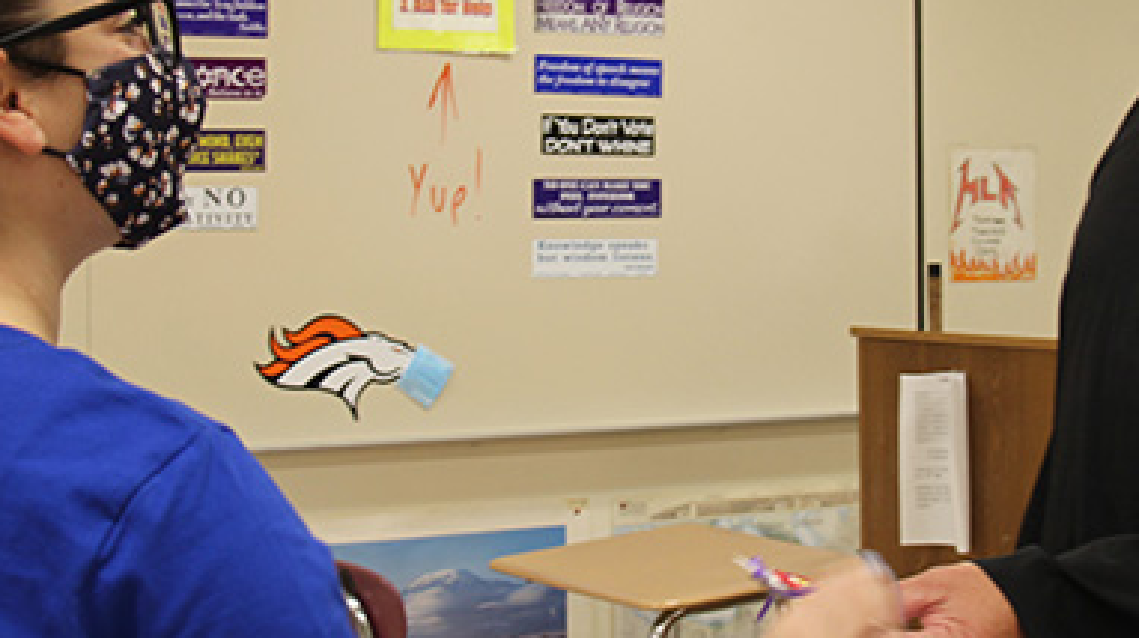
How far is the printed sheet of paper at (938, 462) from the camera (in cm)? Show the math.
Edge pixels: (935, 371), (933, 546)
Physical size ≈ 27.7 cm
Size in pixels = √((935 - 933)² + (546 - 371)²) = 175 px
Focal length ≈ 1910 px
Distance from the camera = focal length · physical size / size in pixels = 1910 · 27.7 / 175 = 302.3 cm
